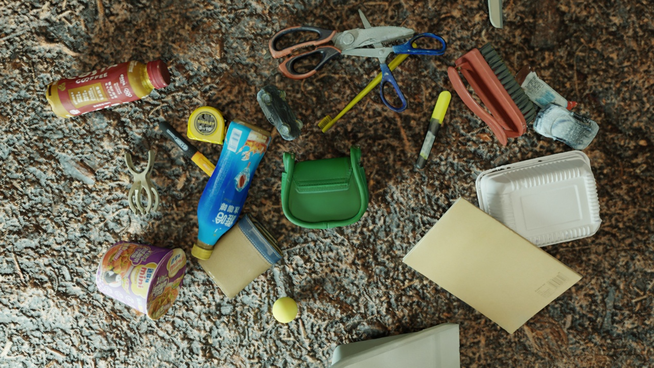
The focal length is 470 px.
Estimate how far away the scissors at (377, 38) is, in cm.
69.3
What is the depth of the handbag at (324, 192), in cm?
70.7
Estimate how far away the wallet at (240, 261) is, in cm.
74.5
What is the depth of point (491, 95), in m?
0.652
